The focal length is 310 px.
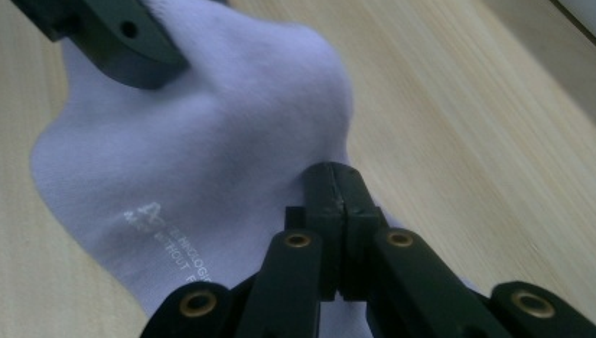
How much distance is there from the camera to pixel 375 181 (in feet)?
0.392

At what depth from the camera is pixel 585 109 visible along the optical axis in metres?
0.131

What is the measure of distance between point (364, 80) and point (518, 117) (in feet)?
0.217

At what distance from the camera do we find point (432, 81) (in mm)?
136

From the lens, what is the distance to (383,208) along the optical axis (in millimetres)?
116

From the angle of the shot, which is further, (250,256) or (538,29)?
(538,29)

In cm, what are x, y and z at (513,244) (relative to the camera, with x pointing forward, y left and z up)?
(11.1, -7.7, -2.7)

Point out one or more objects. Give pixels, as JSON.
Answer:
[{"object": "sock", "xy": [211, 161]}]

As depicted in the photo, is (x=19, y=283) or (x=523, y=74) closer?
(x=19, y=283)

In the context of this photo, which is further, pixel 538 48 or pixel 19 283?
pixel 538 48

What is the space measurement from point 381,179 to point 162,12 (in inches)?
3.52

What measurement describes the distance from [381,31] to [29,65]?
0.158 metres

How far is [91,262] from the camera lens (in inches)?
4.26

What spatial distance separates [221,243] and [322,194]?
41 millimetres

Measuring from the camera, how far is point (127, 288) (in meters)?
0.099

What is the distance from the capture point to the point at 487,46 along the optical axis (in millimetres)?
143

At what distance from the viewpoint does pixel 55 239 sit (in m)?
0.111

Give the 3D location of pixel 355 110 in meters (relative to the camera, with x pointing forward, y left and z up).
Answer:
(0.130, -0.024, 0.024)
